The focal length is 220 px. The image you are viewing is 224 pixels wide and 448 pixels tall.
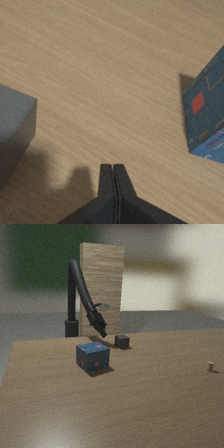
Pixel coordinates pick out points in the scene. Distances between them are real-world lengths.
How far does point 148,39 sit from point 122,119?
0.16m

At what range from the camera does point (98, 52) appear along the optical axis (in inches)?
10.87

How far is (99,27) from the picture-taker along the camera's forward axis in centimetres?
31.0

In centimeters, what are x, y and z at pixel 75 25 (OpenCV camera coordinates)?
(-5.0, -11.9, 29.7)

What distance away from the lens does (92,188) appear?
0.17 meters

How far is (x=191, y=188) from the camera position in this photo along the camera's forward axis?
0.660ft

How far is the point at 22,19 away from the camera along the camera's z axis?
0.27 m

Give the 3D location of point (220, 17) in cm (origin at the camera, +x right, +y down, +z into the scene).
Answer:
(21.3, -18.6, 45.4)

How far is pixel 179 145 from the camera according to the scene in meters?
0.23

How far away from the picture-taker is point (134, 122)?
0.23m

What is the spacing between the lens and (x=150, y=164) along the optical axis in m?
0.20

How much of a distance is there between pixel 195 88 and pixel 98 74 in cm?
10.9

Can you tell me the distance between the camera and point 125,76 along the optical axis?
0.26 meters

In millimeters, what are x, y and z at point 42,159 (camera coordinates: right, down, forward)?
(-56, 39, 173)

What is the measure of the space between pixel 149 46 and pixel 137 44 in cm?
1.9
